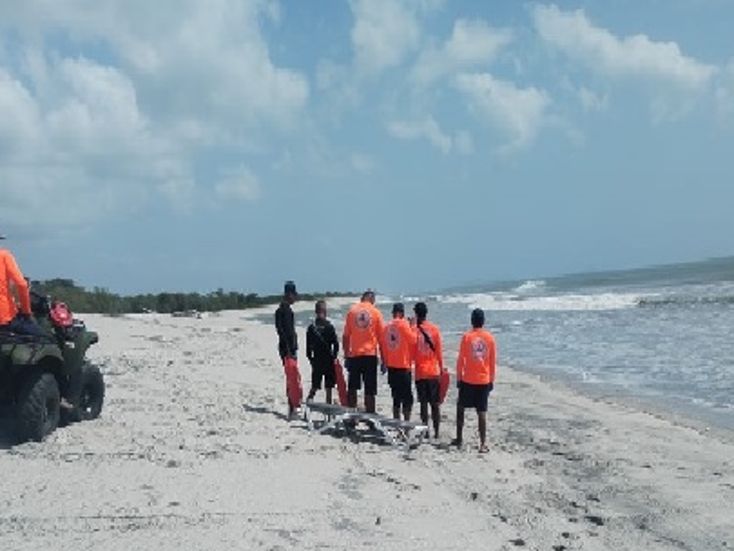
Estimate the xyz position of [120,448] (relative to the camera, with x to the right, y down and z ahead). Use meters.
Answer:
(-2.45, 1.72, 8.51)

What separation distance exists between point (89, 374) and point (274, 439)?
7.36 feet

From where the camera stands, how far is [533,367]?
67.0ft

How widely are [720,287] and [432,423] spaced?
45.7m

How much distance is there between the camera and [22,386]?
845 centimetres

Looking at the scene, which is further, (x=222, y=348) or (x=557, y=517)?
(x=222, y=348)

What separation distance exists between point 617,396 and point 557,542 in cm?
922

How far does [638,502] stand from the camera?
26.2ft

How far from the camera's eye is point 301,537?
6107 millimetres

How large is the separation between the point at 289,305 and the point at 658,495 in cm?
569

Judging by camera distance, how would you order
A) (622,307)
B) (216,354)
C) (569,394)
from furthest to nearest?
1. (622,307)
2. (216,354)
3. (569,394)

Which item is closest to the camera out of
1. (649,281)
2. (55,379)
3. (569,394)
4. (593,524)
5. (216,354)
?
(593,524)

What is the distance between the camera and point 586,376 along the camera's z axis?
18267 mm

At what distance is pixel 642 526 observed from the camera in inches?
283

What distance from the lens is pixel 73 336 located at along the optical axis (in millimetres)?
9484

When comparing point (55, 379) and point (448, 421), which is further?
point (448, 421)

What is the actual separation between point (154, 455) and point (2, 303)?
7.11 feet

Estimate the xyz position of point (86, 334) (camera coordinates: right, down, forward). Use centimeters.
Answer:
(-320, 67, 975)

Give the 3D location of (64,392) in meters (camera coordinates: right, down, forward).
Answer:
(-3.32, 1.28, 9.38)

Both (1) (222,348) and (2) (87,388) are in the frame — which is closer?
(2) (87,388)

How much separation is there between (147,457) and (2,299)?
7.15 feet

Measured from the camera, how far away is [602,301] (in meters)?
48.3

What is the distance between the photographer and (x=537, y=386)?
1650 cm
